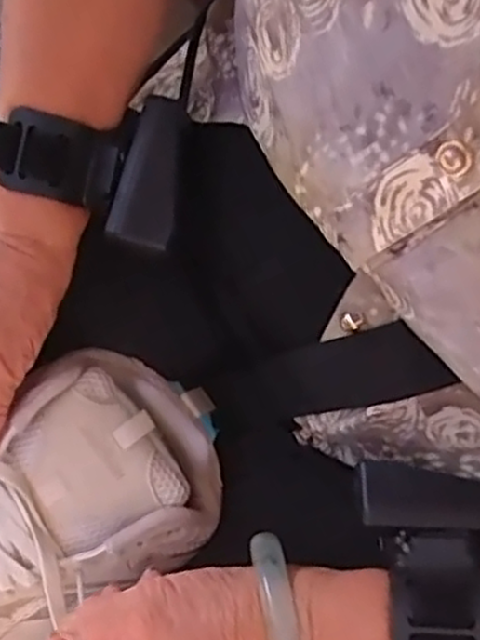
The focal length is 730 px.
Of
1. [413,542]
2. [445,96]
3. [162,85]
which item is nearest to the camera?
[445,96]

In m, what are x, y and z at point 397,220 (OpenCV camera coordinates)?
(0.047, -0.030, 0.233)

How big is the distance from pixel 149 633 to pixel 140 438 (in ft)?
0.311

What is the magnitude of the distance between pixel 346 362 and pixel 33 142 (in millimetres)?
166

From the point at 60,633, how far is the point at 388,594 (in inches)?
5.91

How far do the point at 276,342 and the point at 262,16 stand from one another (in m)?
0.146

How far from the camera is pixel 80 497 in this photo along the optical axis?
34.4 centimetres

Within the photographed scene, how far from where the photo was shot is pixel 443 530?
1.018ft

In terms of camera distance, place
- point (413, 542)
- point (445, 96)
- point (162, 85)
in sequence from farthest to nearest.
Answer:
point (162, 85)
point (413, 542)
point (445, 96)

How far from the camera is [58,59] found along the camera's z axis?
0.310 metres

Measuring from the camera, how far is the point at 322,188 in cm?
25.5

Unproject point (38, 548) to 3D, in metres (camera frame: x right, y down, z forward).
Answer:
(-0.098, 0.111, 0.340)

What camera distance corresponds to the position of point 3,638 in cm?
36.1

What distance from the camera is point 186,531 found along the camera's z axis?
0.359m

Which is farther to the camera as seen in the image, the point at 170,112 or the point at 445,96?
the point at 170,112

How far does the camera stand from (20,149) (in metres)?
0.313

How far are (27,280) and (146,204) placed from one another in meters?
0.065

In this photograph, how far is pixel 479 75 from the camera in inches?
8.21

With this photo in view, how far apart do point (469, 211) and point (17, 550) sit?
0.841 feet

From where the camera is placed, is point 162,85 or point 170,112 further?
point 162,85

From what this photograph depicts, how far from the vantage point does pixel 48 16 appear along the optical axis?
307 millimetres

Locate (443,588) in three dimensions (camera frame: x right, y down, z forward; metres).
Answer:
(0.075, 0.103, 0.287)
